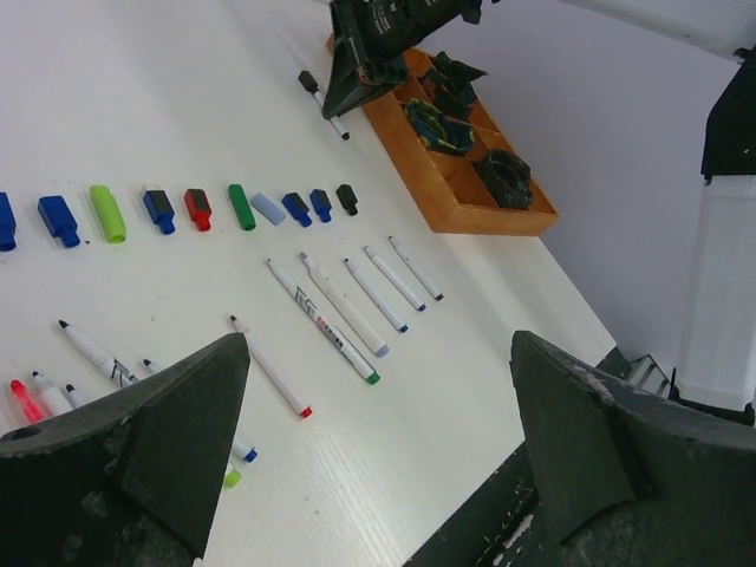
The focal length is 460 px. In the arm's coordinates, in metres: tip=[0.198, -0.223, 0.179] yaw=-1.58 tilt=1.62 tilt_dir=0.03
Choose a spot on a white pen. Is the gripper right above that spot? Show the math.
White pen: at (337, 339)
Going straight down, the gripper lands at: (204, 494)
Error right in the image ~ 0.069 m
Error up in the image ~ 0.128 m
Image right, in the arm's axes = (cos(yaw), sin(yaw)) = (cos(-1.58), sin(-1.58)) = (-0.009, -1.000)
Image up, in the arm's axes = (-sin(yaw), cos(yaw)) = (1.000, -0.009)
Move = error right * image right + error up * image up = 0.069 * (-0.009, -1.000) + 0.128 * (1.000, -0.009) = (0.127, -0.070) m
Goal = tip + move = (0.198, -0.223) + (0.127, -0.070) = (0.325, -0.293) m
Distance to move = sqrt(0.127**2 + (-0.070)**2) = 0.145 m
Lined up (within 0.02 m)? 0.145 >= 0.02, so no
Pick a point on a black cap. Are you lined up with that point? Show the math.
Black cap: at (347, 200)
Going straight down, the gripper lands at: (204, 494)
Error right in the image ~ 0.064 m
Error up in the image ~ 0.296 m
Image right, in the arm's axes = (cos(yaw), sin(yaw)) = (cos(-1.58), sin(-1.58)) = (-0.009, -1.000)
Image up, in the arm's axes = (-sin(yaw), cos(yaw)) = (1.000, -0.009)
Move = error right * image right + error up * image up = 0.064 * (-0.009, -1.000) + 0.296 * (1.000, -0.009) = (0.295, -0.067) m
Goal = tip + move = (0.198, -0.223) + (0.295, -0.067) = (0.493, -0.290) m
Distance to move = sqrt(0.295**2 + (-0.067)**2) = 0.303 m
Lined up (within 0.02 m)? 0.303 >= 0.02, so no
